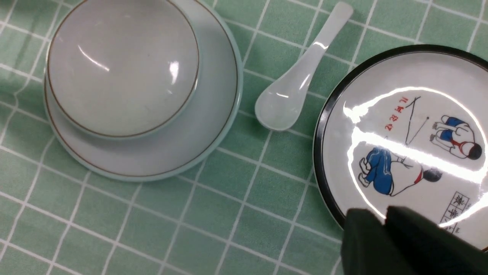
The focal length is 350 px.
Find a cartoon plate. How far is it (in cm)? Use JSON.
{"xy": [400, 141], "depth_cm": 31.3}
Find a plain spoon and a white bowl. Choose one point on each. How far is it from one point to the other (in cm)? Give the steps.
Plain spoon: at (280, 101), depth ≈ 31.3 cm
White bowl: at (124, 64), depth ≈ 29.0 cm
Offset across the image ≈ 13.5 cm
Depth offset = 31.3 - 29.0 = 2.3 cm
Distance = sqrt(offset across the image^2 + depth offset^2) = sqrt(13.5^2 + 2.3^2) = 13.7 cm
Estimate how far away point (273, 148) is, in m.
0.32
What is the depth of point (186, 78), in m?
0.28
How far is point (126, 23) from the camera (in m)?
0.29
